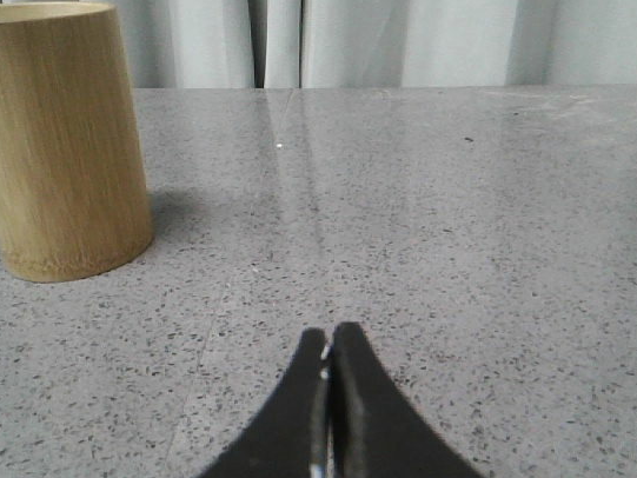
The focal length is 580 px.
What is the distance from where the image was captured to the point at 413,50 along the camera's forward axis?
676 millimetres

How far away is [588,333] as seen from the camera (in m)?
0.254

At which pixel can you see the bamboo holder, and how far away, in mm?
[51,137], 267 mm

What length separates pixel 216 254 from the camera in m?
0.323

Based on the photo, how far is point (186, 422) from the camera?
0.709 ft

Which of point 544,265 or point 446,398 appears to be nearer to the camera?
point 446,398

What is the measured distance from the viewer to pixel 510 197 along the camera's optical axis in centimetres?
38.3

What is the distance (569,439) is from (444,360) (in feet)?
0.179

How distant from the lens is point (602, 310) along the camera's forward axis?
0.269m

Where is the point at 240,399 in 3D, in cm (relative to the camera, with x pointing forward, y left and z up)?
(22.5, 2.9, -6.1)

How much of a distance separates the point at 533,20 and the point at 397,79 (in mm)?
164

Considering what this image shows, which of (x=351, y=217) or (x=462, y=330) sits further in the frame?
(x=351, y=217)

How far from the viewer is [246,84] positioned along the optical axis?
0.668 m

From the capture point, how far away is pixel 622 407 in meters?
0.216

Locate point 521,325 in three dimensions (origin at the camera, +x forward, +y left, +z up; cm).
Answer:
(26.0, -9.0, -3.9)

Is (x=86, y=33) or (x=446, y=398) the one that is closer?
(x=446, y=398)

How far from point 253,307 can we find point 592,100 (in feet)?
1.550

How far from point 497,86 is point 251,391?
0.534 meters
